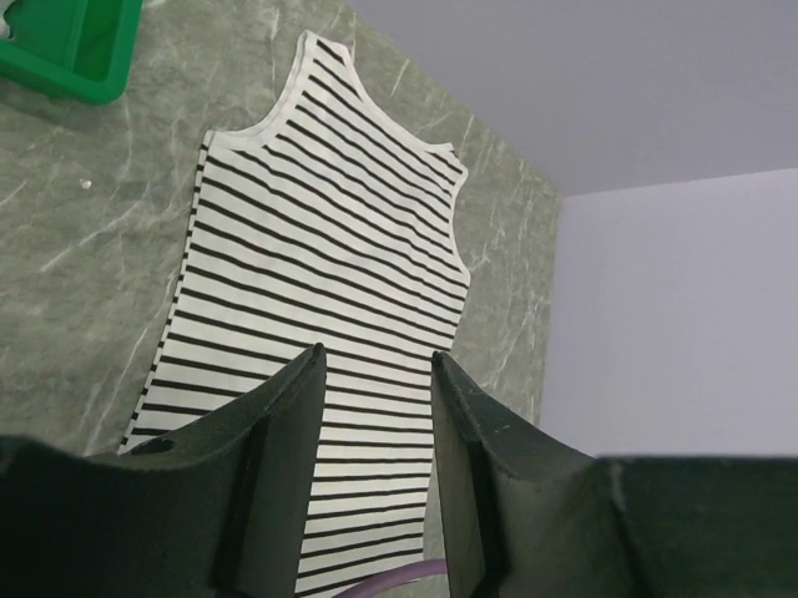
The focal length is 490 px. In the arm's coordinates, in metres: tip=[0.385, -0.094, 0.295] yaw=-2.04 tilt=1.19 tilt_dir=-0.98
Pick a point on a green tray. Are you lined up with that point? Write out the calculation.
Green tray: pixel (62, 51)
Spot straight below the gripper: (73, 339)
Offset right in the picture ≈ -0.019 m
Offset up in the picture ≈ 0.191 m
Picture right, in the arm's axes = (cos(yaw), sin(yaw)) = (cos(-2.04), sin(-2.04)) = (-0.452, -0.892)
Picture up, in the arm's axes = (-sin(yaw), cos(yaw)) = (0.892, -0.452)
Move = offset right × picture right + offset up × picture up = -0.019 × (-0.452, -0.892) + 0.191 × (0.892, -0.452) = (0.179, -0.069) m
Goal = tip + move = (0.385, -0.094) + (0.179, -0.069) = (0.564, -0.163) m
Distance to move = √(0.179² + (-0.069)²) = 0.192 m
Lined up (within 0.02 m)? 0.192 ≥ 0.02, so no
